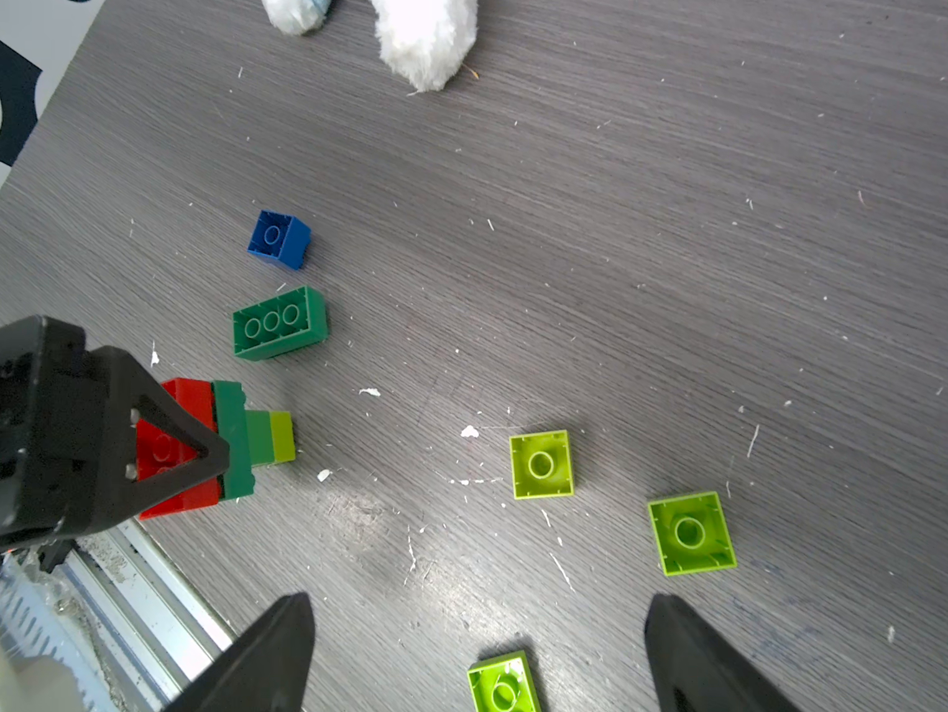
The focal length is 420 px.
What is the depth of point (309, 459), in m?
0.288
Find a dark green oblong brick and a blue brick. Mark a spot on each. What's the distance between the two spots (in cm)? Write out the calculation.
Dark green oblong brick: at (278, 320), depth ≈ 28.8 cm
Blue brick: at (278, 239), depth ≈ 30.2 cm
Difference across the image ≈ 5.7 cm
Depth difference = 30.2 - 28.8 = 1.4 cm
Total distance = √(difference across the image² + depth difference²) = √(5.7² + 1.4²) = 5.9 cm
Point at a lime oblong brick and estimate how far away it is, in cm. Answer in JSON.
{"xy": [506, 702], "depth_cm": 22.1}
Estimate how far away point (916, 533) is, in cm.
19.1
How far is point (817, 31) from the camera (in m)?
0.240
